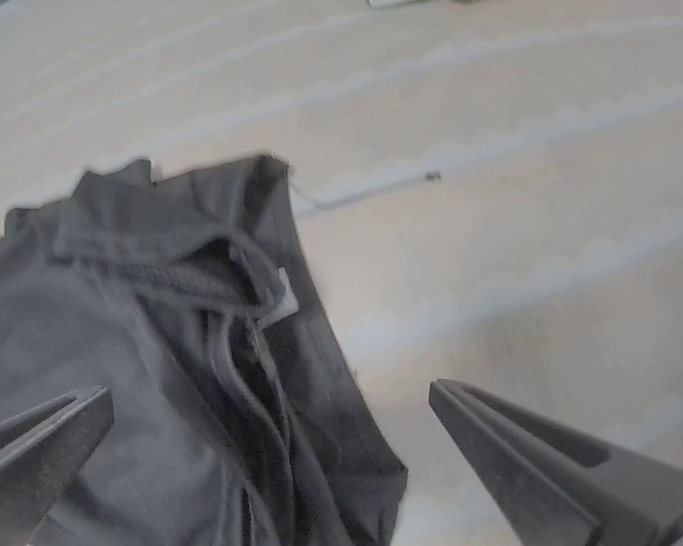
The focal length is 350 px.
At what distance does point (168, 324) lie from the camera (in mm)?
137

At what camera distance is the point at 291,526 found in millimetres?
120

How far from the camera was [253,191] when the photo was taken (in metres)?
0.172

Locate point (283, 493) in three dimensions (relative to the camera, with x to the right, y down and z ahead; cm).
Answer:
(-1.9, 8.5, 12.4)

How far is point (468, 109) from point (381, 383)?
0.522ft

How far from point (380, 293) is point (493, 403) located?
0.275 ft

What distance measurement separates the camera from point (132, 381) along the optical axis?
0.437 feet

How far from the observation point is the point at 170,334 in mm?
134

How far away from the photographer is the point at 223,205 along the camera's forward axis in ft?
0.529

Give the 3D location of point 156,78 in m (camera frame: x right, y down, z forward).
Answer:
(-0.158, -0.169, 0.244)

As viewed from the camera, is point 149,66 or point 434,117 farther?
point 149,66

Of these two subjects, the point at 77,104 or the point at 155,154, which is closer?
the point at 155,154

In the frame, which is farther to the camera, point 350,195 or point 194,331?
point 350,195

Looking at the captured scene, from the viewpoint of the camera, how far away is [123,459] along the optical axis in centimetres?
13.0

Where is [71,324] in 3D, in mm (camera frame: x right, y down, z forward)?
(-136, 32, 145)

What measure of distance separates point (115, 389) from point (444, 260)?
162mm

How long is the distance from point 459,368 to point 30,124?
44.1 centimetres

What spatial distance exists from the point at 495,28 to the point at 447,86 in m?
0.082

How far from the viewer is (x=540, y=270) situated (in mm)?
157

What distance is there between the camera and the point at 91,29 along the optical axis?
31.9 cm

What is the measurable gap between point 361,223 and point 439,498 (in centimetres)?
12.6

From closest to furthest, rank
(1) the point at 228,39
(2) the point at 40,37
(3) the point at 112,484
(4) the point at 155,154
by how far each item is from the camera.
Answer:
(3) the point at 112,484 < (4) the point at 155,154 < (1) the point at 228,39 < (2) the point at 40,37

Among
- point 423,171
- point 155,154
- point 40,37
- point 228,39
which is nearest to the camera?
point 423,171
